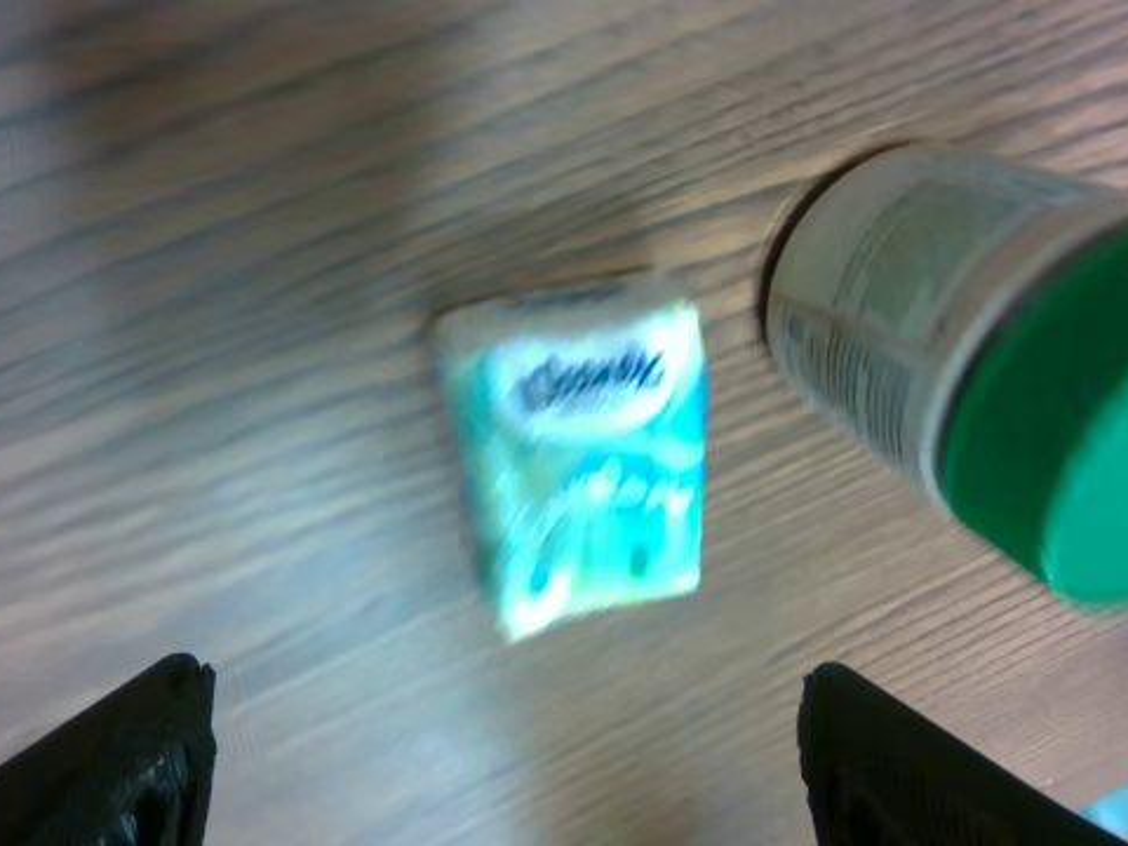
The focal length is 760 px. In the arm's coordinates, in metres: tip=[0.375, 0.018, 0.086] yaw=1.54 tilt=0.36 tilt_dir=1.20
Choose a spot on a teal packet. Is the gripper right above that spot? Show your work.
Teal packet: pixel (572, 363)
Where the gripper would land: (396, 383)
Gap right in the image ≈ 0.030 m
Gap up in the image ≈ 0.014 m
Image right, in the arm's axes = (cos(yaw), sin(yaw)) = (cos(1.54), sin(1.54)) = (0.031, 1.000)
Image up, in the arm's axes = (-sin(yaw), cos(yaw)) = (-1.000, 0.031)
Move = gap right × image right + gap up × image up = 0.030 × (0.031, 1.000) + 0.014 × (-1.000, 0.031) = (-0.013, 0.030) m
New position = tip + move = (0.375, 0.018) + (-0.013, 0.030) = (0.362, 0.048) m
Length of the move = √((-0.013)² + 0.030²) = 0.033 m
Lined up (within 0.02 m)? 0.033 ≥ 0.02, so no
